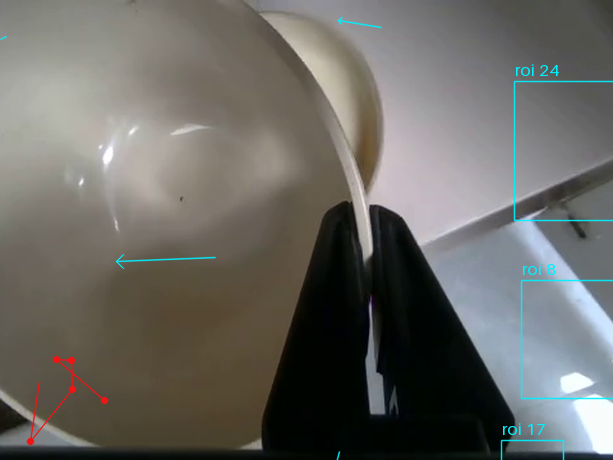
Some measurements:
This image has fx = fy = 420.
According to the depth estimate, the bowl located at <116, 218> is 20 cm from the camera.
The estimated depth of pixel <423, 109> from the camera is 25 cm.
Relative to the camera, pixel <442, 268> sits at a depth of 63 cm.
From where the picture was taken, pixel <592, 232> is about 37 cm away.
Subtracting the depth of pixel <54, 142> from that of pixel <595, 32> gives 3 cm.
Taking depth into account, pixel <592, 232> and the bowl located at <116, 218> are 39 cm apart.
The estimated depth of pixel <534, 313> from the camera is 59 cm.
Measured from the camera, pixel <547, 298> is 59 cm away.
